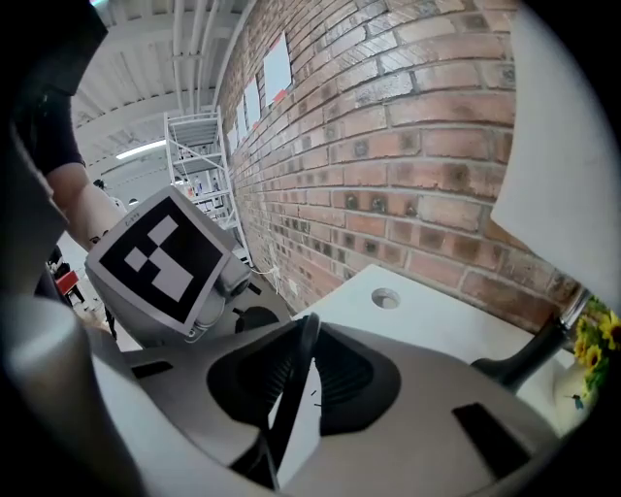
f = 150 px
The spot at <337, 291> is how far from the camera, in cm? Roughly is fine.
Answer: Close to 30 centimetres.
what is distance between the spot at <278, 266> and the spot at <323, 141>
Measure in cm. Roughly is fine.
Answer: Straight line: 81 centimetres.
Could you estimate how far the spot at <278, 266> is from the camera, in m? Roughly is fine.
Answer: That's 0.99 metres.
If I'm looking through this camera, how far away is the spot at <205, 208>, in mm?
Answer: The spot at <205, 208> sits about 2307 millimetres away.
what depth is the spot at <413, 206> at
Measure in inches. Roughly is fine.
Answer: Its depth is about 10 inches.
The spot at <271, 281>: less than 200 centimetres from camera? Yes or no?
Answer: Yes
